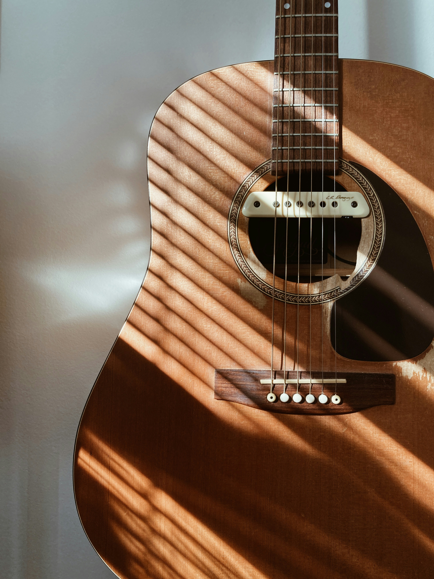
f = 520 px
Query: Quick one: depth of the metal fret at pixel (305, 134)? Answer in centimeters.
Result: 44.9 cm.
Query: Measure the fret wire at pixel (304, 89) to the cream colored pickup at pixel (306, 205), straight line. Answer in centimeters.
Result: 10.3 cm.
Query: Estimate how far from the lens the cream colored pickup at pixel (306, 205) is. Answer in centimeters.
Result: 44.5 cm.
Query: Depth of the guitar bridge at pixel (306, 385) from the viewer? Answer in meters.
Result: 0.421 m.
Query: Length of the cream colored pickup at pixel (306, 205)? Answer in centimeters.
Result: 10.5 cm.
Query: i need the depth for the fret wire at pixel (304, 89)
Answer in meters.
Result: 0.454 m.
